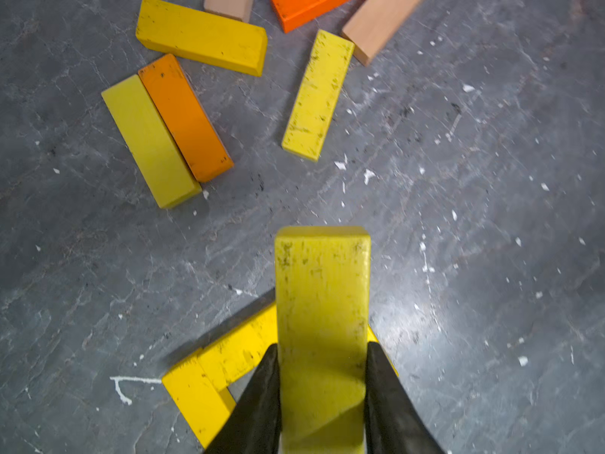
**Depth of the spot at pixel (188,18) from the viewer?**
Maybe 18.8 cm.

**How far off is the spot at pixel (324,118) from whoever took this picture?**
Depth: 18.9 cm.

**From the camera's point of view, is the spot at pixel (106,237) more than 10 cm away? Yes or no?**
Yes.

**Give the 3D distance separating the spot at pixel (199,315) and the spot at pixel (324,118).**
Approximately 17.5 cm.

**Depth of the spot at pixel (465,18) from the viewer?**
That's 19.4 cm.

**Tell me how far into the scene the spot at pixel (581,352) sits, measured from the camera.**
Depth: 20.6 cm.

